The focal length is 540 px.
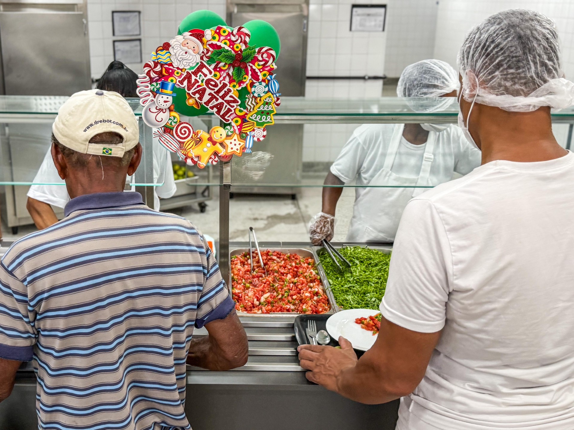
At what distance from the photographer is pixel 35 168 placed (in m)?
2.01

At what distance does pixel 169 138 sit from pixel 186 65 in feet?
0.73

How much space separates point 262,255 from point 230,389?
2.79 ft

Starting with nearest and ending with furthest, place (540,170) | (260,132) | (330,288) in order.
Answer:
(540,170), (260,132), (330,288)

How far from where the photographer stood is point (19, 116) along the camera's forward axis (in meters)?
1.84

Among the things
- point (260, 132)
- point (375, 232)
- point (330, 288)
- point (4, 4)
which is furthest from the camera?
point (4, 4)

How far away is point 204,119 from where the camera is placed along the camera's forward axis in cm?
207

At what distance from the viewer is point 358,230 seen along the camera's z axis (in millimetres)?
2727

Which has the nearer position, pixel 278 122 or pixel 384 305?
pixel 384 305

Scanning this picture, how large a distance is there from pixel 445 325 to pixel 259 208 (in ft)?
16.8

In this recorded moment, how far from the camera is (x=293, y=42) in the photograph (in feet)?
19.4

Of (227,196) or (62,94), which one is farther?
(62,94)

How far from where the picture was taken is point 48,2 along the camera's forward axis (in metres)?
5.18

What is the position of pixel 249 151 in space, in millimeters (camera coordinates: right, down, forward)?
(-120, -206, 1723)

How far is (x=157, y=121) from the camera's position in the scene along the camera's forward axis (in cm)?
159

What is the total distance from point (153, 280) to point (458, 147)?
1.50 m

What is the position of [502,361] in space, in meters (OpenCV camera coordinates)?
(0.49, 0.34, 1.23)

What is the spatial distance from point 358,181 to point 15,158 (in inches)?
51.0

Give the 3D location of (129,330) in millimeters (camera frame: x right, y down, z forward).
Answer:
(-375, 275, 1277)

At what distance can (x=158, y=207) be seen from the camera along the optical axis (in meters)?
2.41

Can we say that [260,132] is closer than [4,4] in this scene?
Yes

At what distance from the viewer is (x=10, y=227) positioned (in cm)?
515

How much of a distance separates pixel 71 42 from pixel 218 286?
4762 millimetres
